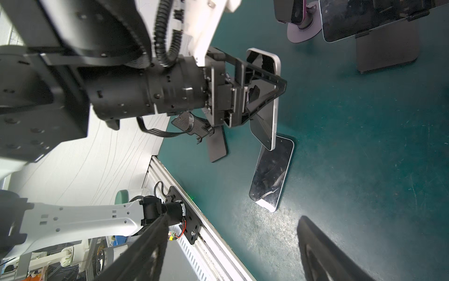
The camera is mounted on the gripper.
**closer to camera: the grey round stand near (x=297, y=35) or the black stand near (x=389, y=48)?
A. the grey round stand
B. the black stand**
B. the black stand

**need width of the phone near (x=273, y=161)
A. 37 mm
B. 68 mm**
B. 68 mm

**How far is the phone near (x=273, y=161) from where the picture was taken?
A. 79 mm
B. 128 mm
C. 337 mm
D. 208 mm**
C. 337 mm

